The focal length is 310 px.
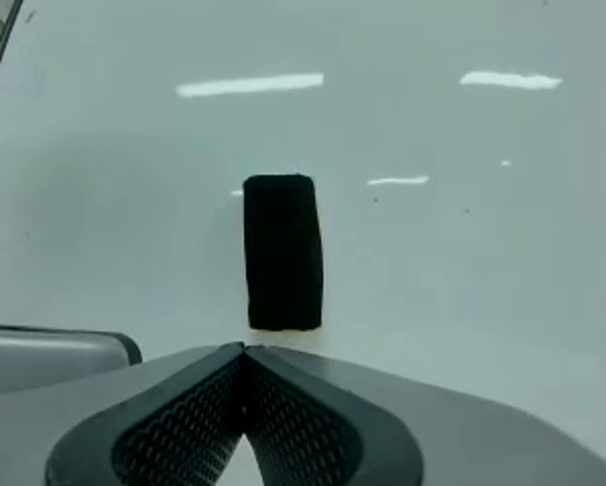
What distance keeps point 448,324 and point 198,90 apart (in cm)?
30.8

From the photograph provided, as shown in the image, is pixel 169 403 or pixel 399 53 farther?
pixel 399 53

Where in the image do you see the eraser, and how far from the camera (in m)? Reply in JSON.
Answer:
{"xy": [283, 253], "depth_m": 0.250}

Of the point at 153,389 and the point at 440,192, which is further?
the point at 440,192

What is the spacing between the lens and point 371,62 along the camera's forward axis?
0.263 metres

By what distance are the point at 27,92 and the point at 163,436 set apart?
0.424 metres

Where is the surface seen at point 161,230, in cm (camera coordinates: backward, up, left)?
(-25.4, 0.8, 12.4)

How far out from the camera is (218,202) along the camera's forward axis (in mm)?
255

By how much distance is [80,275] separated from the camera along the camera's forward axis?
10.00 inches

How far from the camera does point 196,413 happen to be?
81 millimetres

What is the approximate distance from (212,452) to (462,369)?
0.780ft

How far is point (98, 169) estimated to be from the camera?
0.253 metres

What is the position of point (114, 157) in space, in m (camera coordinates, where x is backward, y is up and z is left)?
(-0.253, 0.079, 0.181)

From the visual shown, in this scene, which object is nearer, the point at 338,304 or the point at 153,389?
the point at 153,389

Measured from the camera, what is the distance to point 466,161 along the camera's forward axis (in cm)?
26.2

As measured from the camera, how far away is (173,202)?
25.4 centimetres

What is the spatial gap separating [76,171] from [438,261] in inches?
13.92

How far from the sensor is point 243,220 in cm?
25.6
